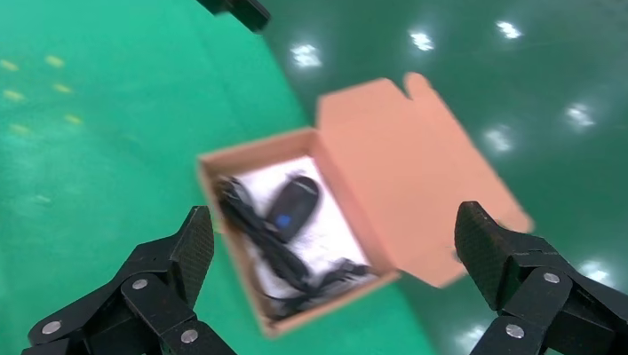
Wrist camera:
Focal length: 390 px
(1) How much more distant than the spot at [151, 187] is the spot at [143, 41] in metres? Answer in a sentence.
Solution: The distance from the camera to the spot at [143, 41] exceeds that to the spot at [151, 187] by 0.131 metres.
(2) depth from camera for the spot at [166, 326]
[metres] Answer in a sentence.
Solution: The image puts the spot at [166, 326] at a depth of 0.083 metres.
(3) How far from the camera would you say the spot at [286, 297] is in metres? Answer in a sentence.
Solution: Seen from the camera, the spot at [286, 297] lies at a depth of 0.469 metres.
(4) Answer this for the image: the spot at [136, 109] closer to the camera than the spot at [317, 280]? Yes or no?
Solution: No.
